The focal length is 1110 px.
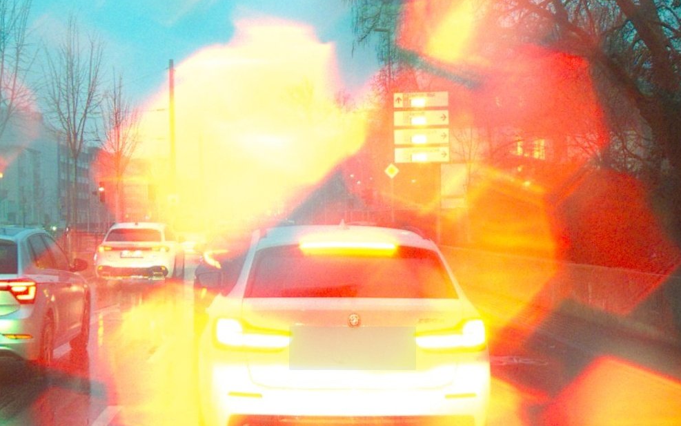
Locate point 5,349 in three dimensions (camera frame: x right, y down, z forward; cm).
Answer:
(-308, 119, 1013)

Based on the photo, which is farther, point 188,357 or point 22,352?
point 22,352

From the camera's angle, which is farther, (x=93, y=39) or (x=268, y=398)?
(x=93, y=39)

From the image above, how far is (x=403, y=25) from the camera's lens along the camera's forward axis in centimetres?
2973

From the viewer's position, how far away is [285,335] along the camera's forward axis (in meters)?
6.29

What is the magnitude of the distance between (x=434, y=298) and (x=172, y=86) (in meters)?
55.7

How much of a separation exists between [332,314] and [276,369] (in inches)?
17.0

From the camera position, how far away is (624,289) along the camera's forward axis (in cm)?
1498

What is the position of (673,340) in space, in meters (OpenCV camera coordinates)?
(3.88, 1.42, 13.17)

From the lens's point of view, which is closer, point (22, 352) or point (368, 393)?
point (368, 393)

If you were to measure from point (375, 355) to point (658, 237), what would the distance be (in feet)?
43.2

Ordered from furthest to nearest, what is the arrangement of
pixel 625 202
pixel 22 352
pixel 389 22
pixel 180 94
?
pixel 180 94 > pixel 389 22 > pixel 625 202 > pixel 22 352

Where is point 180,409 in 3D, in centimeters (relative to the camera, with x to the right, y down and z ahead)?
(-89, 104, 617)

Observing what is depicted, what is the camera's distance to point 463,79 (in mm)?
35846

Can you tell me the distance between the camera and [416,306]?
21.0 ft

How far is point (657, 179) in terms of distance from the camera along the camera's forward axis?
790 inches

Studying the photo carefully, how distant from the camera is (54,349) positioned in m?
10.3

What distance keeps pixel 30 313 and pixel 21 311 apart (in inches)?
3.3

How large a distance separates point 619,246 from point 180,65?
44703 millimetres

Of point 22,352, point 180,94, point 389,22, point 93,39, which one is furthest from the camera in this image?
point 180,94

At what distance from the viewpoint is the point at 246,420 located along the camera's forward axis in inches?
247

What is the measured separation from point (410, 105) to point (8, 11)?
50.6 ft

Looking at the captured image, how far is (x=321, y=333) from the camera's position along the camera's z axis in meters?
6.33
